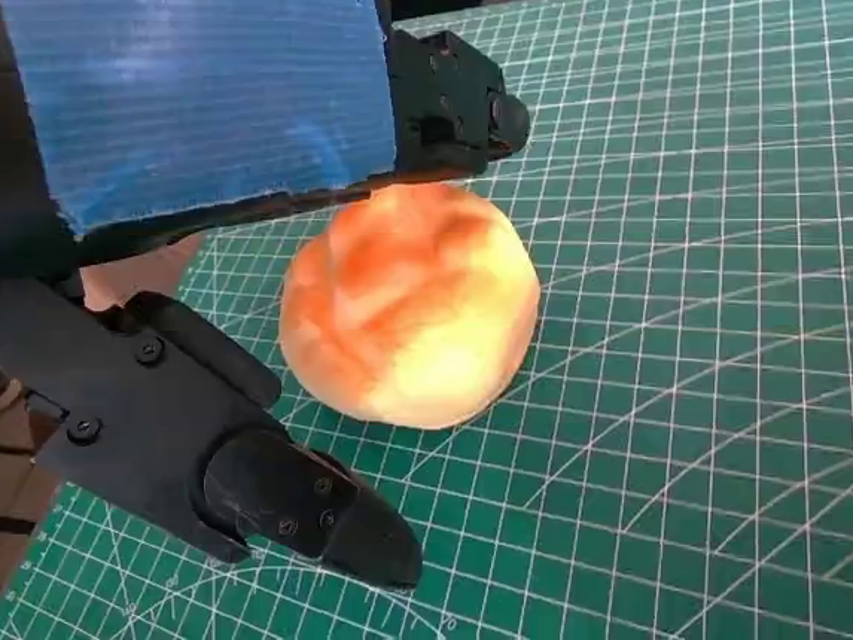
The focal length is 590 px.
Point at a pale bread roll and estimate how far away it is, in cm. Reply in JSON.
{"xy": [411, 304], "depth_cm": 14.9}
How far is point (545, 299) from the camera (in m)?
0.184
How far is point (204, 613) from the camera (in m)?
0.169
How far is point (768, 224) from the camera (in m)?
0.170
